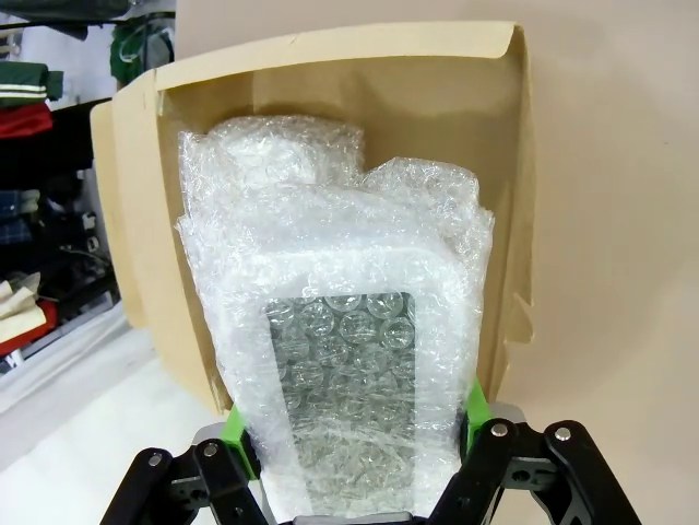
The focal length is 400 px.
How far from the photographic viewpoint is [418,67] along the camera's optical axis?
0.20 metres

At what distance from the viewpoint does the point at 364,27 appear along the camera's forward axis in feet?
0.41

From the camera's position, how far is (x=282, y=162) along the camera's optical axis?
0.19m

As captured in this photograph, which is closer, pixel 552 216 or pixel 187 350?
pixel 552 216

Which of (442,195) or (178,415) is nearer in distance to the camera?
(442,195)

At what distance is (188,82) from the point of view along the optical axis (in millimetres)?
168

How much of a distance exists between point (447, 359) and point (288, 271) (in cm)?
4.9

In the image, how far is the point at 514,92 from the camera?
189 mm

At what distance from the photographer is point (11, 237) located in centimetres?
82.2

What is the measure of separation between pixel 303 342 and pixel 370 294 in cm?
2.3

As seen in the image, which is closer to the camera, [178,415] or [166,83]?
[166,83]

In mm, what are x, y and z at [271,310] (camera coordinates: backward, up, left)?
(-100, -11, 21)

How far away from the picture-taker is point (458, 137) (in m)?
0.21

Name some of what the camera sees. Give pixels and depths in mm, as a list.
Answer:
- open box (329,98): 232 mm

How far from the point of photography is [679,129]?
0.501 ft

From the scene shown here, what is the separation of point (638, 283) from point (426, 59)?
0.18 m

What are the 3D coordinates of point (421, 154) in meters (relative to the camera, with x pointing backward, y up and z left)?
(-0.224, 0.067, -0.040)
